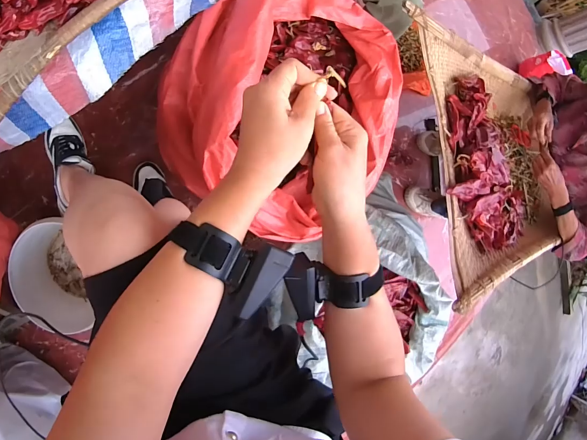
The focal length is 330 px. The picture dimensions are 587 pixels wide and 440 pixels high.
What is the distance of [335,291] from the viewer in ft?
1.061

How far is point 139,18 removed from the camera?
420mm

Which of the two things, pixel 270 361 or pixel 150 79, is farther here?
pixel 150 79

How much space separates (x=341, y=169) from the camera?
28.9cm

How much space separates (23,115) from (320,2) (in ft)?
1.975

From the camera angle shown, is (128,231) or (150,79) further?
(150,79)

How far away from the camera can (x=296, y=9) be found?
0.584m

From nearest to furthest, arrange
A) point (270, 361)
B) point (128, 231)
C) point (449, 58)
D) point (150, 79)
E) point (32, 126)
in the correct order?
point (128, 231) < point (270, 361) < point (32, 126) < point (449, 58) < point (150, 79)

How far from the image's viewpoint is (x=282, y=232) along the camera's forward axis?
0.587 meters

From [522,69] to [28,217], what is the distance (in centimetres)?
245.5

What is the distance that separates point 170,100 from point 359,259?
18.38 inches

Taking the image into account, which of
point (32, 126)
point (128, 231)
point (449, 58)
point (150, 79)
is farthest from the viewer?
point (150, 79)

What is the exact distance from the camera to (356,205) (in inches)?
11.78

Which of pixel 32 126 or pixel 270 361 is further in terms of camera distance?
pixel 32 126

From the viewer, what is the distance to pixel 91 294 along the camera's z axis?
29.7cm

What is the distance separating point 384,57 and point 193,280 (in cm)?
58.4

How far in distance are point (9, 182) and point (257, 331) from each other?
815 millimetres

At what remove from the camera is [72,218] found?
0.347 metres

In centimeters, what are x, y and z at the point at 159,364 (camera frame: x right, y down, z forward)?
(-9.9, 11.4, 22.2)

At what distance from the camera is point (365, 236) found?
30.3 centimetres

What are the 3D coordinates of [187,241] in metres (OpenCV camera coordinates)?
(-0.081, 0.018, 0.246)

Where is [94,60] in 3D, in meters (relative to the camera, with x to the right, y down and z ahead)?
(-0.306, -0.236, 0.397)

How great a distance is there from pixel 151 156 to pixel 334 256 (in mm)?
724
